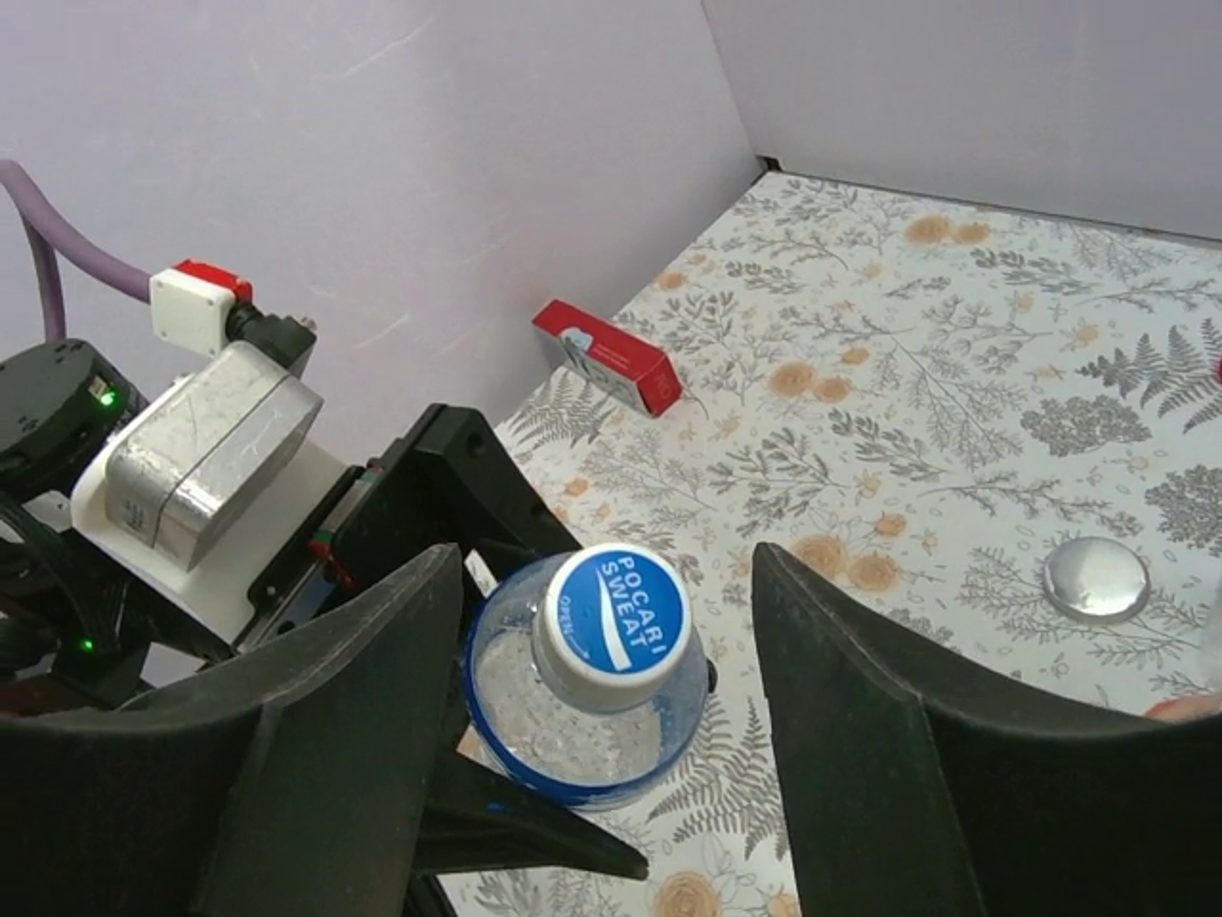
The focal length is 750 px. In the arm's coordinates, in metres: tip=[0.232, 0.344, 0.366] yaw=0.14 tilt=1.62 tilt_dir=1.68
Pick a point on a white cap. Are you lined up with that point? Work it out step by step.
White cap: pixel (613, 625)
Going straight down, the gripper lands at: (604, 563)
Offset right in the picture ≈ 0.001 m
Offset up in the picture ≈ -0.014 m
Picture right, in the arm's axes = (cos(yaw), sin(yaw)) = (cos(0.14), sin(0.14)) = (0.990, 0.140)
Picture up, in the arm's axes = (-sin(yaw), cos(yaw)) = (-0.140, 0.990)
Move = offset right × picture right + offset up × picture up = 0.001 × (0.990, 0.140) + (-0.014) × (-0.140, 0.990) = (0.003, -0.014) m
Goal = tip + move = (0.232, 0.344) + (0.003, -0.014) = (0.235, 0.330) m
Distance to move = √(0.003² + (-0.014)²) = 0.014 m
Lined up (within 0.02 m)? 0.014 < 0.02, so yes
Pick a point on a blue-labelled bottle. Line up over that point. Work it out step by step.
Blue-labelled bottle: pixel (583, 667)
Going straight down, the gripper lands at: (604, 563)
Offset right in the picture ≈ -0.005 m
Offset up in the picture ≈ -0.022 m
Picture right, in the arm's axes = (cos(yaw), sin(yaw)) = (cos(0.14), sin(0.14)) = (0.990, 0.140)
Picture up, in the arm's axes = (-sin(yaw), cos(yaw)) = (-0.140, 0.990)
Move = offset right × picture right + offset up × picture up = -0.005 × (0.990, 0.140) + (-0.022) × (-0.140, 0.990) = (-0.002, -0.022) m
Goal = tip + move = (0.232, 0.344) + (-0.002, -0.022) = (0.230, 0.322) m
Distance to move = √((-0.002)² + (-0.022)²) = 0.022 m
Lined up to begin with (within 0.02 m)? 0.022 ≥ 0.02, so no
